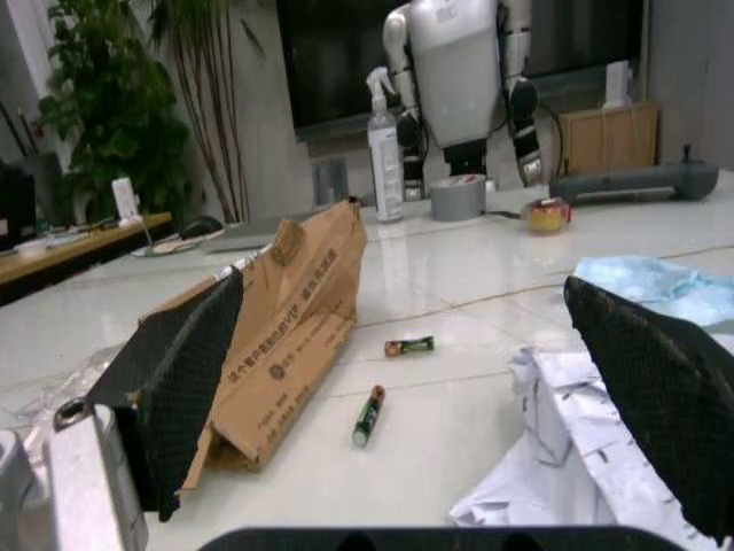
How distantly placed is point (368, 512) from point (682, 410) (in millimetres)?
158

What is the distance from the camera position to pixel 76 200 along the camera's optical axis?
2.633 meters

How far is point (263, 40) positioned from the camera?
8.227 ft

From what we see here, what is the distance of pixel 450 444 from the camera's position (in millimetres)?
231

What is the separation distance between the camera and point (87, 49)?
2.430 meters

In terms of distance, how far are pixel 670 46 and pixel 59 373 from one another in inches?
89.32

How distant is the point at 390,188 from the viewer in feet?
2.341

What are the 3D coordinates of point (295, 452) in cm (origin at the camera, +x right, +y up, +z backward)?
(-4.5, -8.8, -25.1)

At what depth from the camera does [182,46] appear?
2.349 meters

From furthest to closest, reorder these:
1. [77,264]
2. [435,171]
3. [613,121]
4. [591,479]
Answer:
[435,171] → [613,121] → [77,264] → [591,479]

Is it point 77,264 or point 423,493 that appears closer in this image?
point 423,493

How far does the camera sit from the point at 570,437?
164 millimetres

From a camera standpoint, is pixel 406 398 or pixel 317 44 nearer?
pixel 406 398

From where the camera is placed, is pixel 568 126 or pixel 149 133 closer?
pixel 568 126

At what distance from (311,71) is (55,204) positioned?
203.8 centimetres

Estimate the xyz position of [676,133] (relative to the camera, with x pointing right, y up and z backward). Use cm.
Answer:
(137.0, 47.6, -160.6)

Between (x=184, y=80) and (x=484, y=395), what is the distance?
104.65 inches

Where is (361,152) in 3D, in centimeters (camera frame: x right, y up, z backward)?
(-0.4, 63.1, -247.6)

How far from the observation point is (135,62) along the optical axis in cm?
242.7

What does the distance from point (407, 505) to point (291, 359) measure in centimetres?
13.0

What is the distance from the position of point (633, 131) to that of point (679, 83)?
0.708 feet

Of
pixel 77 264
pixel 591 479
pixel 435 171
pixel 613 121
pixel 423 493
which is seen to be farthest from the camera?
pixel 435 171

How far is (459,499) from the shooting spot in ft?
0.650
